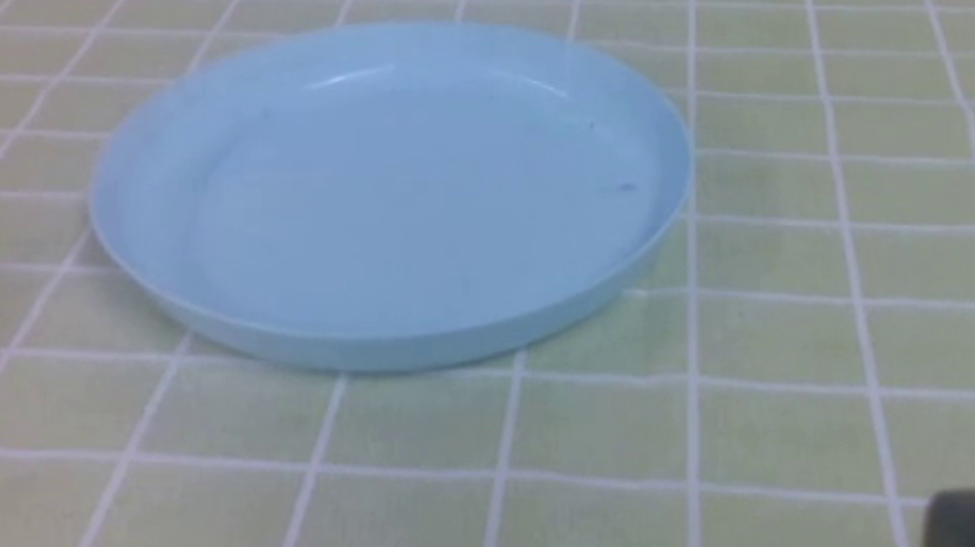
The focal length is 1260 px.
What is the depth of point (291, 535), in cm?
31.5
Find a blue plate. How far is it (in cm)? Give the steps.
Location: (391, 191)
Edge pixels: (90, 198), (685, 198)
Apparent size = 685 - 90 = 595 px
Physical size ≈ 18.8 cm
Depth = focal length * physical size / apparent size = 1260 * 18.8 / 595 = 39.8 cm
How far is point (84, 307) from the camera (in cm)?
38.7
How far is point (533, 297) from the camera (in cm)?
38.4
